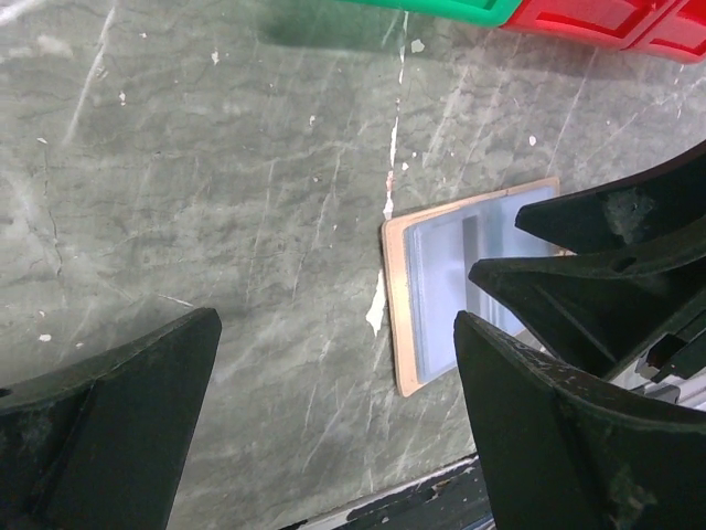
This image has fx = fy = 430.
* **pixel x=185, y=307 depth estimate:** 7 inches
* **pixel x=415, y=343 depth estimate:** 10 inches
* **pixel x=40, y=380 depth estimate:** 3 inches
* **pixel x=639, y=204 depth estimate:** 8 inches
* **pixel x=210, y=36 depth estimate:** 6 inches
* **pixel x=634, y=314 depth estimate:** 7 inches
